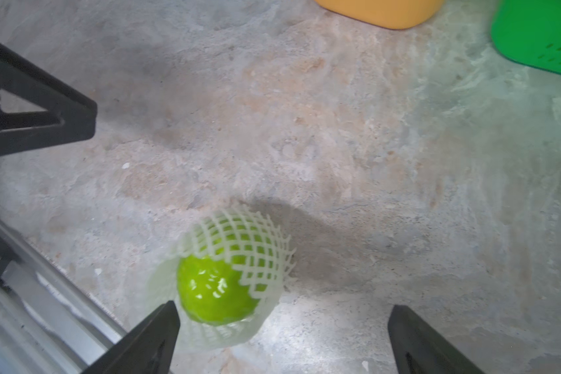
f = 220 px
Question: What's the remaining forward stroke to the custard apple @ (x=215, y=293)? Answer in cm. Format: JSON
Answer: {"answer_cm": 3.4}

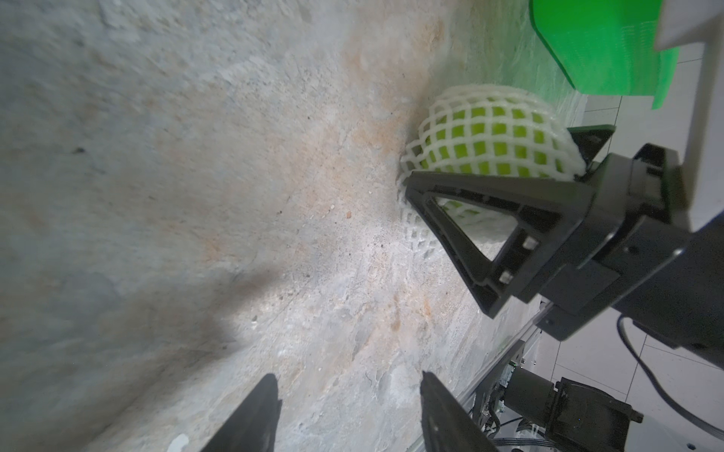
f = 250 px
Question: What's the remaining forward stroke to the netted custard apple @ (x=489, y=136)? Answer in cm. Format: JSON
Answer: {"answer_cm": 7.7}

